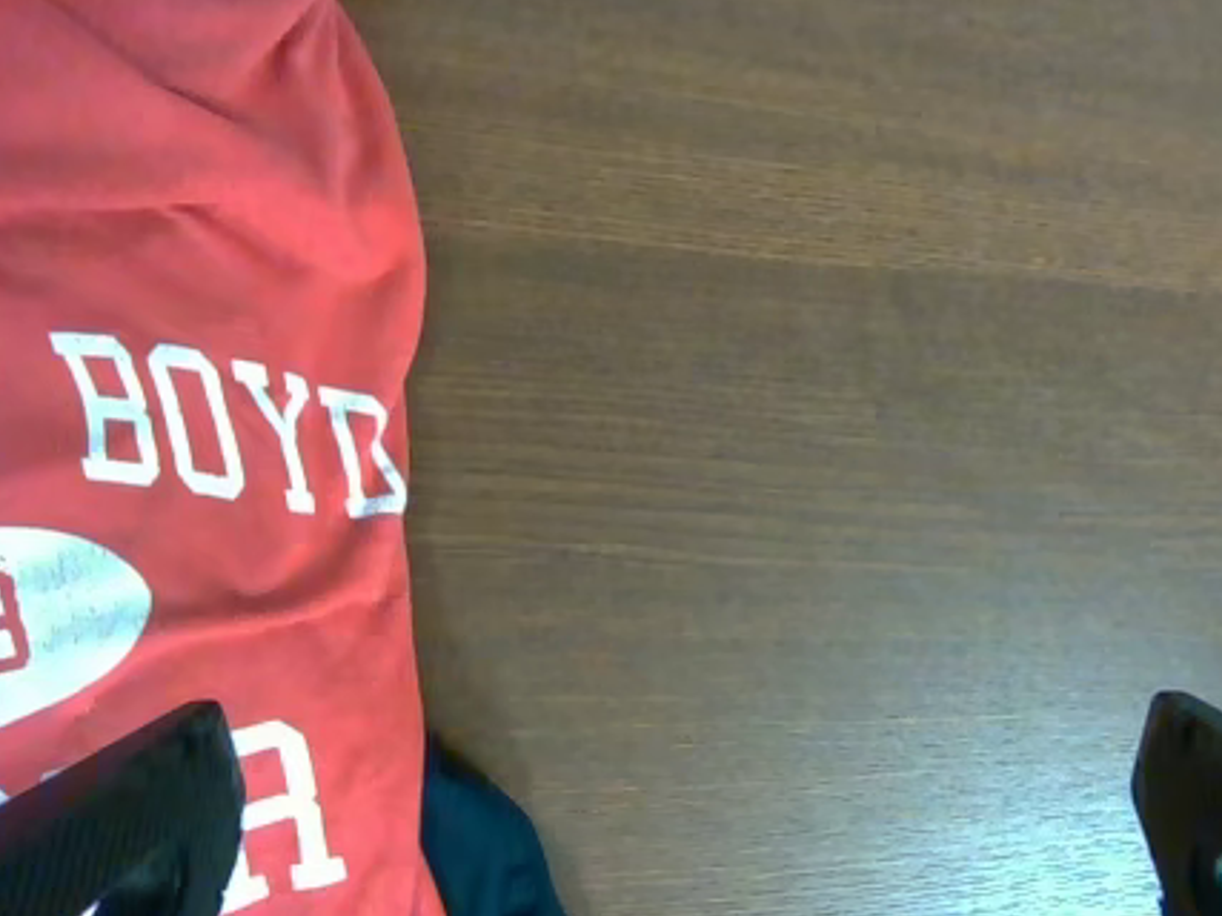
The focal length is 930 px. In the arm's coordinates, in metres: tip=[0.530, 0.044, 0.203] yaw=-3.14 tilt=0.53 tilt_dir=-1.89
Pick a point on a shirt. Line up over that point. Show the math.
Shirt: at (104, 261)
Where the gripper would land: (573, 549)
Error right in the image ~ -0.128 m
Error up in the image ~ 0.080 m
Image right, in the arm's axes = (cos(yaw), sin(yaw)) = (cos(-3.14), sin(-3.14)) = (-1.000, -0.002)
Image up, in the arm's axes = (-sin(yaw), cos(yaw)) = (0.002, -1.000)
Move = error right * image right + error up * image up = -0.128 * (-1.000, -0.002) + 0.080 * (0.002, -1.000) = (0.128, -0.080) m
Target = tip + move = (0.530, 0.044) + (0.128, -0.080) = (0.658, -0.036) m
Length of the move = sqrt(0.128**2 + (-0.080)**2) = 0.151 m
Lined up before moving (within 0.02 m)? 0.151 >= 0.02, so no
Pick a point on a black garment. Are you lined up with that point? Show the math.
Black garment: at (479, 837)
Where the gripper would land: (573, 549)
Error right in the image ~ -0.028 m
Error up in the image ~ -0.087 m
Image right, in the arm's axes = (cos(yaw), sin(yaw)) = (cos(-3.14), sin(-3.14)) = (-1.000, -0.002)
Image up, in the arm's axes = (-sin(yaw), cos(yaw)) = (0.002, -1.000)
Move = error right * image right + error up * image up = -0.028 * (-1.000, -0.002) + (-0.087) * (0.002, -1.000) = (0.028, 0.087) m
Target = tip + move = (0.530, 0.044) + (0.028, 0.087) = (0.558, 0.131) m
Length of the move = sqrt(0.028**2 + 0.087**2) = 0.091 m
Lined up (within 0.02 m)? 0.091 >= 0.02, so no
